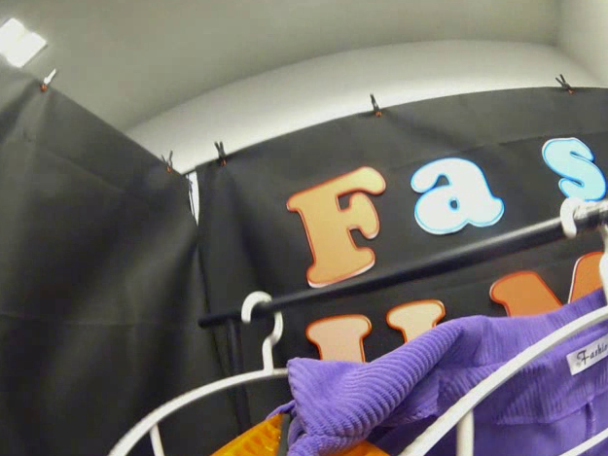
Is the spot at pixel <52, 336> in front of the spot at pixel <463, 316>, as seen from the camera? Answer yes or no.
yes
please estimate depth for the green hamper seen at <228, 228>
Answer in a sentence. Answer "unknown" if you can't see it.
unknown
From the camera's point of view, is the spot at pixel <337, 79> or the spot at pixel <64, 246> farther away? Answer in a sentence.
Of the two, the spot at pixel <64, 246> and the spot at pixel <337, 79>, the farther is the spot at pixel <337, 79>.
